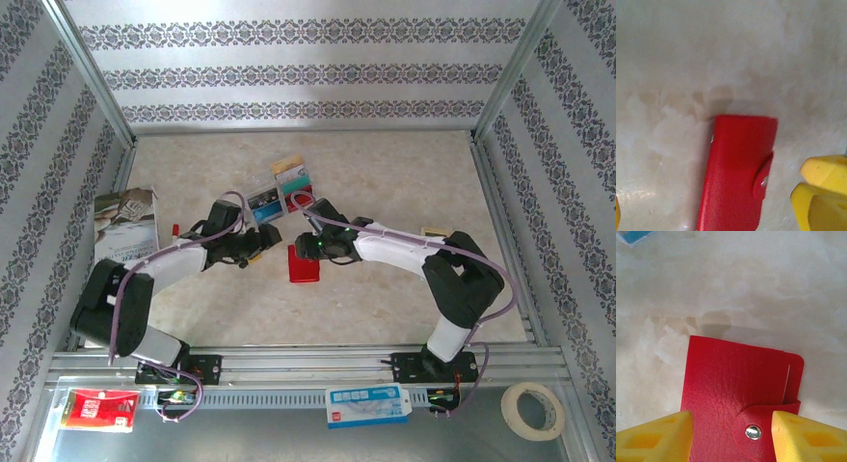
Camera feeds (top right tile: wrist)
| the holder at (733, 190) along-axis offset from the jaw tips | 7 centimetres |
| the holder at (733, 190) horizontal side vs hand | right |
